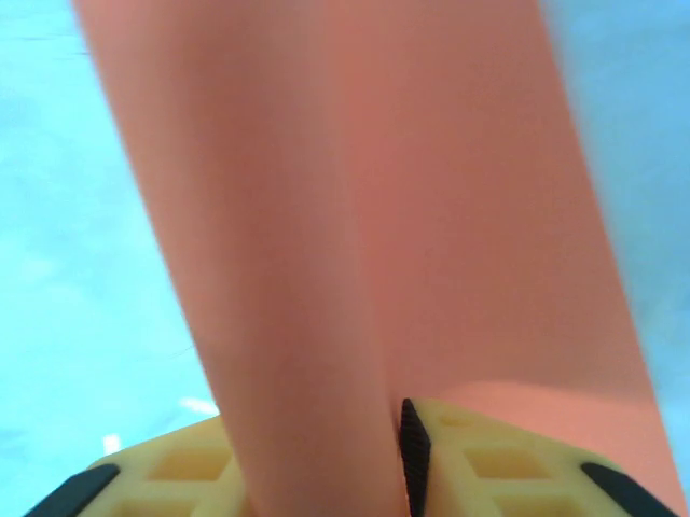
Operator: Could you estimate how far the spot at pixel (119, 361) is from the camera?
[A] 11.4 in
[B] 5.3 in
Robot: B
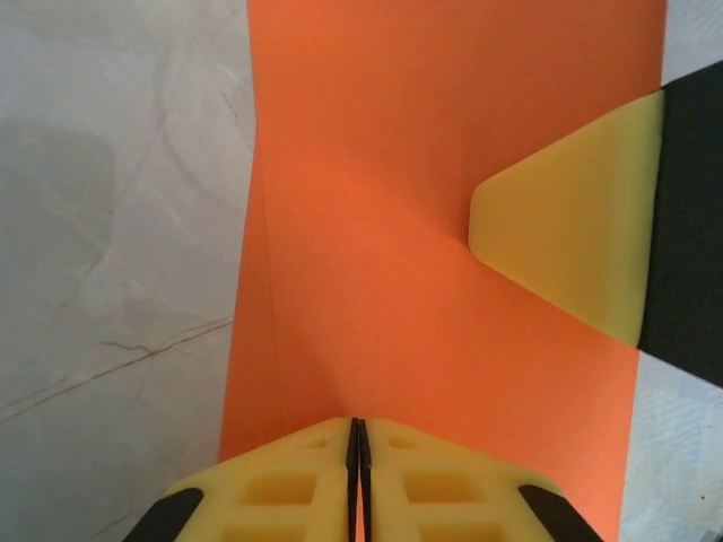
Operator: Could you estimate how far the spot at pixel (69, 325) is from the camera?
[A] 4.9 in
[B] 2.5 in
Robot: B
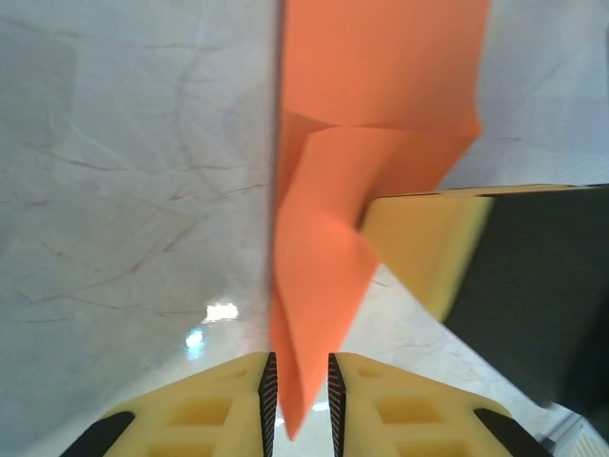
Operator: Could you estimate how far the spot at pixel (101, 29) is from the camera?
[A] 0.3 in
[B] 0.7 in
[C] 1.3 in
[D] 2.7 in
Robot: D
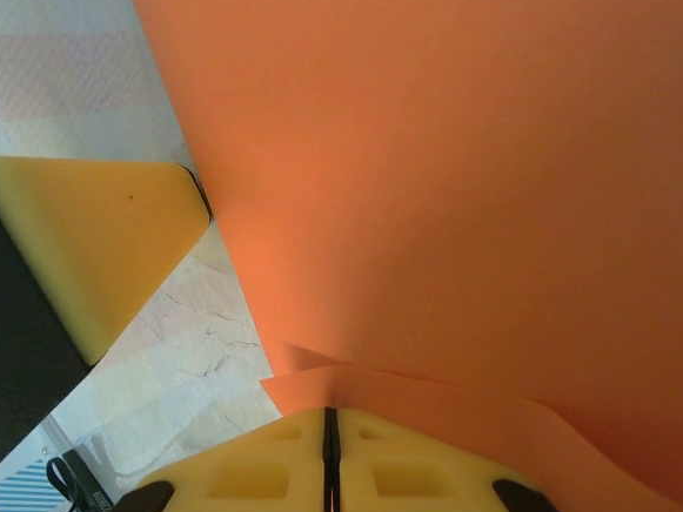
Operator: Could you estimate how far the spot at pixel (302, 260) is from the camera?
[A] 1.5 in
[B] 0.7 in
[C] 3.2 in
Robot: C
